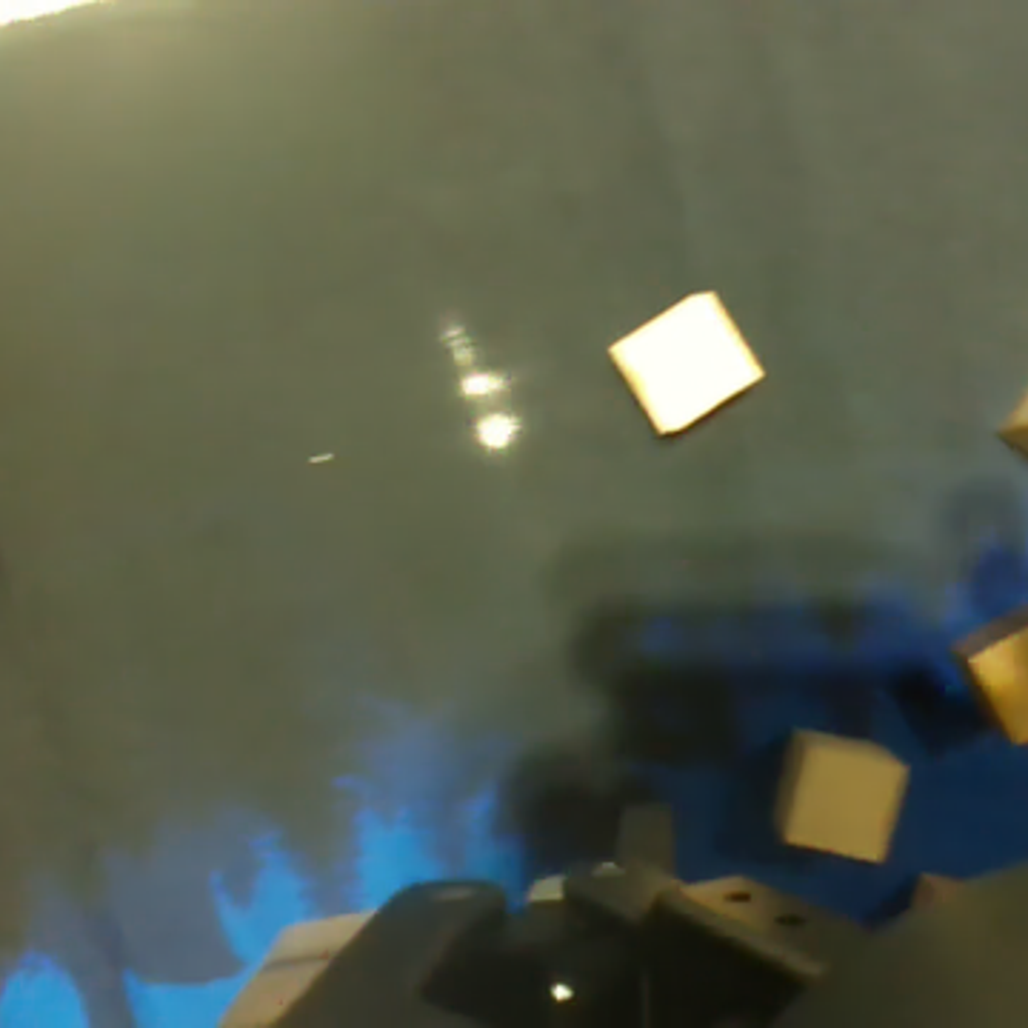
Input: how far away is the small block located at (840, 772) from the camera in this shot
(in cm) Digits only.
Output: 37.7
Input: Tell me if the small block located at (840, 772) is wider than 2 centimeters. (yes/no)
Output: yes
